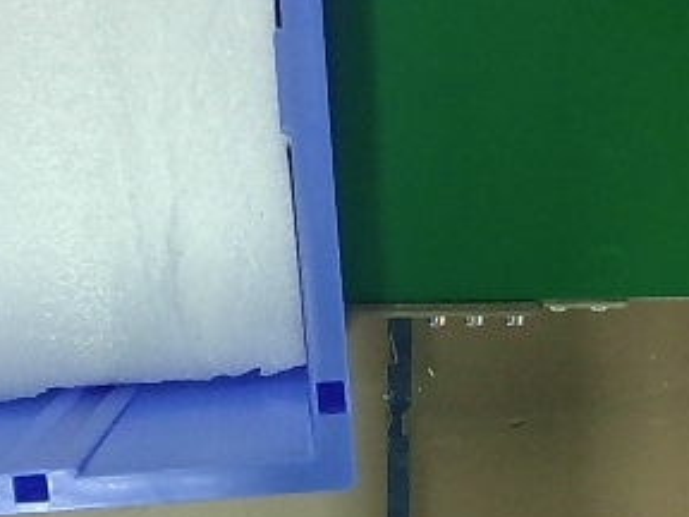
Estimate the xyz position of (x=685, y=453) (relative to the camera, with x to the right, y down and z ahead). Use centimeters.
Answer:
(14.7, 8.5, 48.2)

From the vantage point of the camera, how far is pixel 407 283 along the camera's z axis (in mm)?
396

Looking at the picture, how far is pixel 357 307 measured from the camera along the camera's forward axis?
396mm

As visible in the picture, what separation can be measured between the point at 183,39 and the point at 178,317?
0.105m

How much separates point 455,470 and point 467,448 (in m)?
0.011

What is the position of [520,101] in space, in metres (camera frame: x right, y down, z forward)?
(0.061, -0.054, 0.395)

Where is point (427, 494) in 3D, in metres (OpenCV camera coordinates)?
(0.036, 0.102, 0.477)

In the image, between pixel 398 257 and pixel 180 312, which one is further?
pixel 180 312

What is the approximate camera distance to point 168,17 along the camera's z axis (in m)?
0.423

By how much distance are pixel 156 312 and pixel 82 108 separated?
82 mm

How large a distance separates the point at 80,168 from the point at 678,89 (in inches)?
8.64

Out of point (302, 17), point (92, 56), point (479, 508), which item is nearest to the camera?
point (302, 17)

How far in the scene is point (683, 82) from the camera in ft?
1.304

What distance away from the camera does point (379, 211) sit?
394 millimetres

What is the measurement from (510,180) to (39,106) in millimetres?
178

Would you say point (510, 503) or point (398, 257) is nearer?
point (398, 257)

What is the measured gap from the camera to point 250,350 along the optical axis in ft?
1.422

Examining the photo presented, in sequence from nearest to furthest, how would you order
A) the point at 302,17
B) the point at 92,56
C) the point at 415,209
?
1. the point at 302,17
2. the point at 415,209
3. the point at 92,56

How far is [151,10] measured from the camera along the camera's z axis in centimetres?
42.2

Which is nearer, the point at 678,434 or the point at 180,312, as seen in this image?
the point at 180,312

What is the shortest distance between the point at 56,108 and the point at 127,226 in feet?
0.168

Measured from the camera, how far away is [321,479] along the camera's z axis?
13.08 inches

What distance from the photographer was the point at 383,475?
18.72 inches
